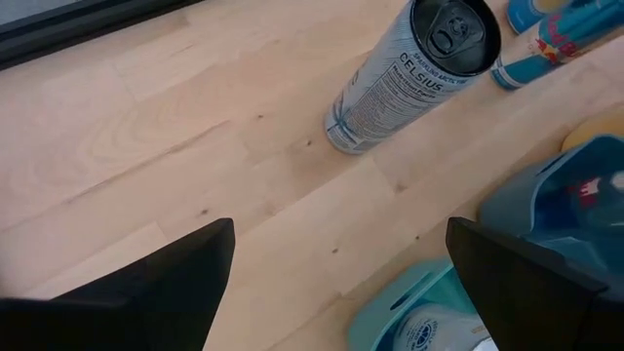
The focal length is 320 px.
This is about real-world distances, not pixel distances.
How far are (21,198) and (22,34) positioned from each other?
0.13m

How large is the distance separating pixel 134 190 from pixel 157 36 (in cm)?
14.0

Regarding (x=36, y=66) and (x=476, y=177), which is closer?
(x=36, y=66)

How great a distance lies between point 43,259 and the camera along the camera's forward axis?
0.23 meters

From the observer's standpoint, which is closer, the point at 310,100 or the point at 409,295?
the point at 409,295

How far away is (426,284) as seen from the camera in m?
0.22

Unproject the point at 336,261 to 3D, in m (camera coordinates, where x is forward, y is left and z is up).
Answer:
(0.284, -0.020, -0.075)

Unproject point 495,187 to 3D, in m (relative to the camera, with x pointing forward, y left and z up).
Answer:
(0.341, -0.197, -0.010)

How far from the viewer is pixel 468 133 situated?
34.5 cm

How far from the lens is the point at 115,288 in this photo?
0.06 m

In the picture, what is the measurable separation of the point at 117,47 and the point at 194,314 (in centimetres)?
27.9

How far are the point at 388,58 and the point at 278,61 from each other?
15.4cm

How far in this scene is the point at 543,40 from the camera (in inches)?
12.03

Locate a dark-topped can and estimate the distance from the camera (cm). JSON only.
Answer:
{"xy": [409, 74], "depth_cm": 17.1}

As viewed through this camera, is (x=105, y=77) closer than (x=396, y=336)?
No

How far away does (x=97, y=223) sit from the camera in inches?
9.59

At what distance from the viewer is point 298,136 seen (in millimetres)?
297

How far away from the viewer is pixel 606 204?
31.7 centimetres
